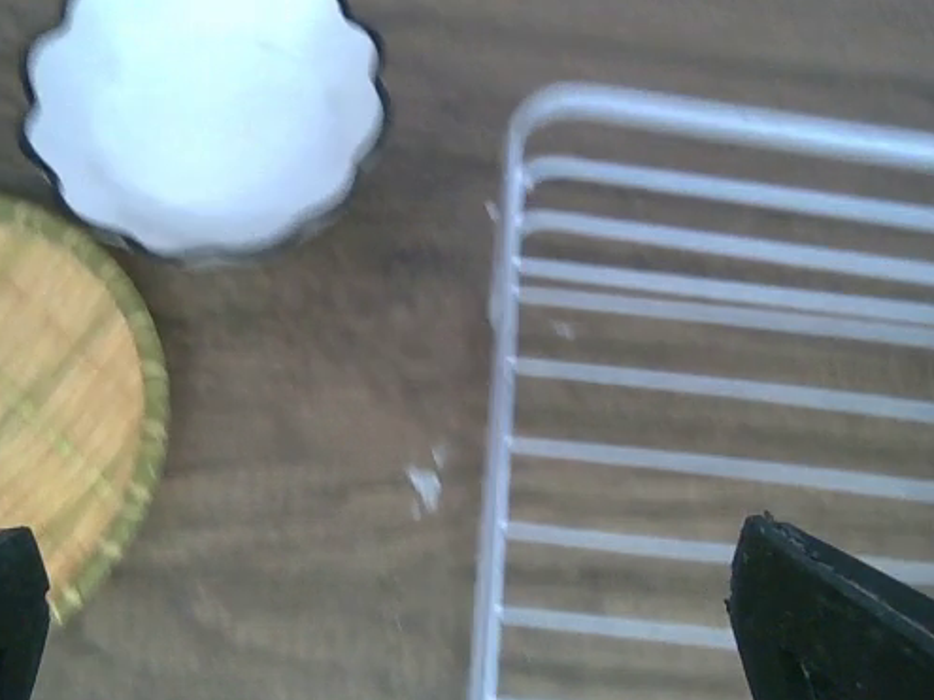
Q1. If air were blown at the cream scalloped-rim bowl at (206, 119) from the outside inward toward the photo's middle, which way would the cream scalloped-rim bowl at (206, 119) be pushed, right or left?
A1. right

Q2. If someone blew on the cream scalloped-rim bowl at (206, 119) from the side facing the middle of the photo, which way would it drift in the image, right or left?
A2. left

